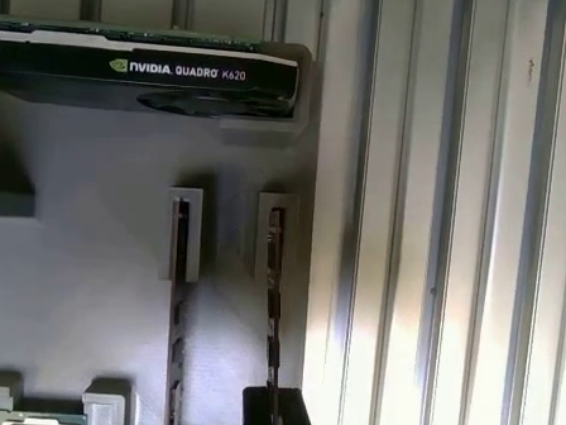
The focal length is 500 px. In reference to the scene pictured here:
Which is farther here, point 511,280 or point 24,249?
point 511,280

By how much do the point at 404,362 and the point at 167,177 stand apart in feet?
0.42

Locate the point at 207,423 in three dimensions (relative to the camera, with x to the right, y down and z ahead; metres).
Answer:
(-0.032, 0.090, 0.205)

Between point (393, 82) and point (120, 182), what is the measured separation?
0.395ft

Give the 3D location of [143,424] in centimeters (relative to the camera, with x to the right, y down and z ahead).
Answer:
(-5.9, 9.0, 20.1)

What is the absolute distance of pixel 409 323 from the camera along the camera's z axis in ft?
0.71

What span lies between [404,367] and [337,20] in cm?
14.9

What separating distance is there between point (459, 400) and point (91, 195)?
0.591 ft

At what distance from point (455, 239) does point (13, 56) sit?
0.584 feet

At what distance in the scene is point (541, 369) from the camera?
0.730 feet

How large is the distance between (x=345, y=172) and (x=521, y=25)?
0.312ft

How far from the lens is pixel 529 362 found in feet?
0.73

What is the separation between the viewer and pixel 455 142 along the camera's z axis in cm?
21.9

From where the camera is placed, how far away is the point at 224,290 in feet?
0.67

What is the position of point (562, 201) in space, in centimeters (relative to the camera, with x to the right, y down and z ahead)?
(11.9, -0.4, 22.3)

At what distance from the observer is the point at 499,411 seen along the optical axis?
221 mm

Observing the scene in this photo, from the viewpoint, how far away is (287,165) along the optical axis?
8.24 inches

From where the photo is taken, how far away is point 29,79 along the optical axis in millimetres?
139

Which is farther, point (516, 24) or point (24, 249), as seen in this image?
point (516, 24)

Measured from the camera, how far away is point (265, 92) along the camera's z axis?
14.0cm
